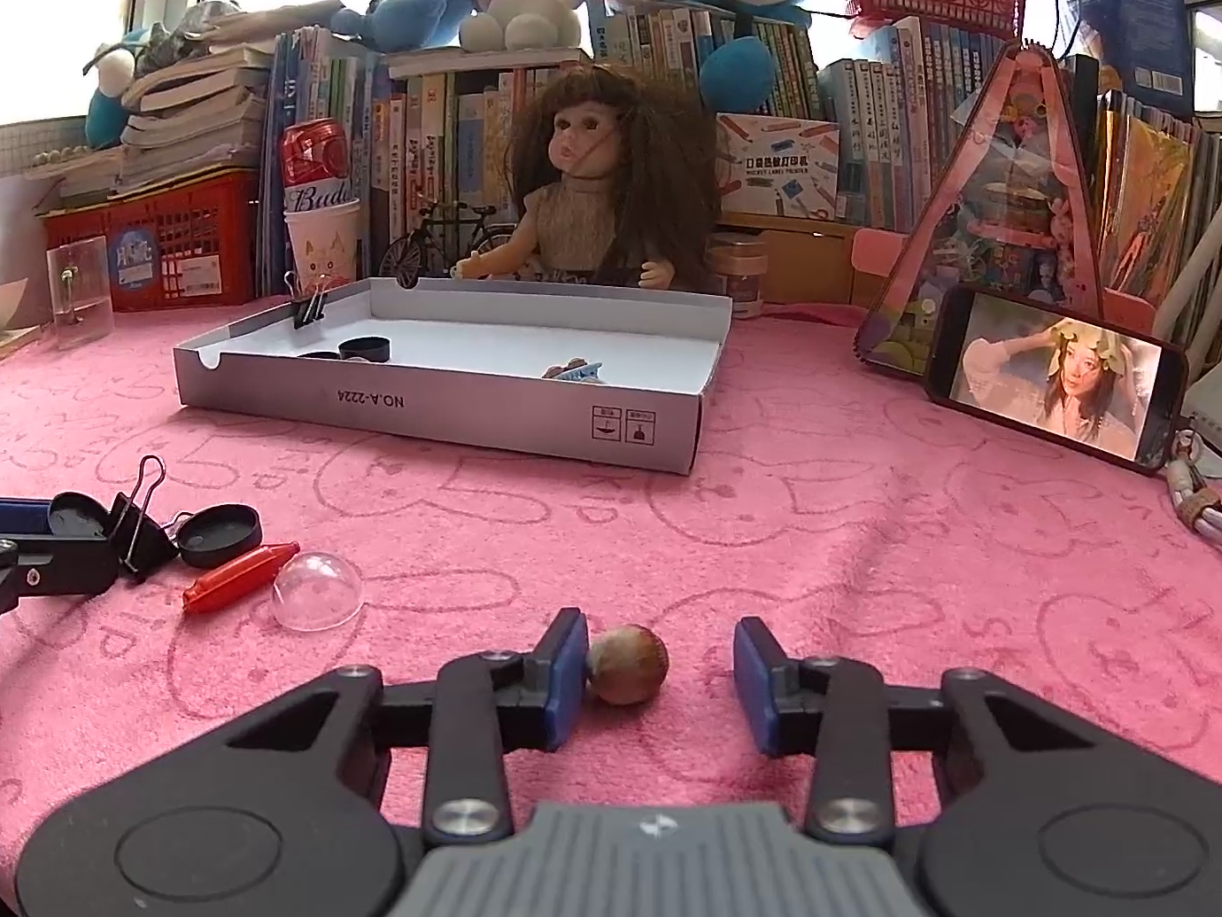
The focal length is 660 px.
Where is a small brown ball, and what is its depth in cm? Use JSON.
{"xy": [630, 664], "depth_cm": 15.4}
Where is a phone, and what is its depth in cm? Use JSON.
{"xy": [1054, 373], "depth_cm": 35.1}
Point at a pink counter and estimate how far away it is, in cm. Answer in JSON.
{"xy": [846, 543], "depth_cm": 23.5}
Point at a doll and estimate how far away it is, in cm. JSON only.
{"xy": [594, 188], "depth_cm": 51.0}
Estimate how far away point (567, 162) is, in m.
0.497
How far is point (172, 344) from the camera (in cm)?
44.9
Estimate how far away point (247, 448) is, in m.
0.271
